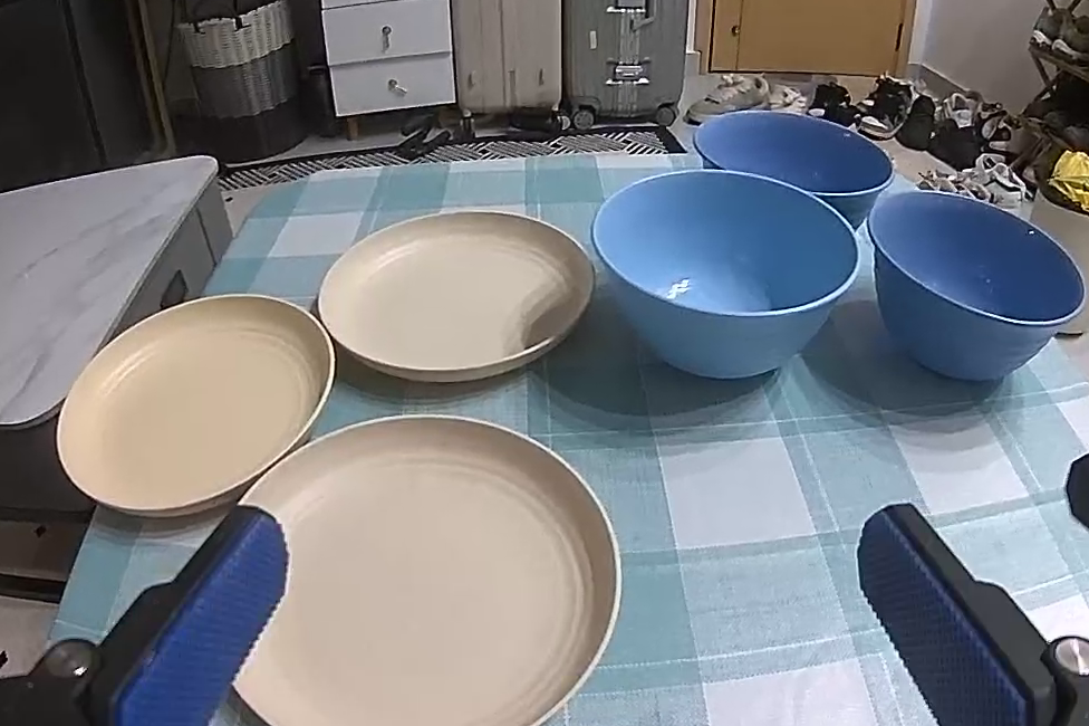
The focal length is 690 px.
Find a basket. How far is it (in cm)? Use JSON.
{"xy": [234, 39], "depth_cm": 154.0}
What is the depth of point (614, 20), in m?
1.693
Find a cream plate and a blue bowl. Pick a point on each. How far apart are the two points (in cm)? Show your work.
Cream plate: pixel (445, 296), depth: about 49.1 cm
Blue bowl: pixel (731, 270), depth: about 47.5 cm
Gap in the image plane: about 20.4 cm
Depth gap = 49.1 - 47.5 = 1.6 cm
Distance = sqrt(gap in the image plane^2 + depth gap^2) = sqrt(20.4^2 + 1.6^2) = 20.5 cm
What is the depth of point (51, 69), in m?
1.414
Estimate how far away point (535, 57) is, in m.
1.742
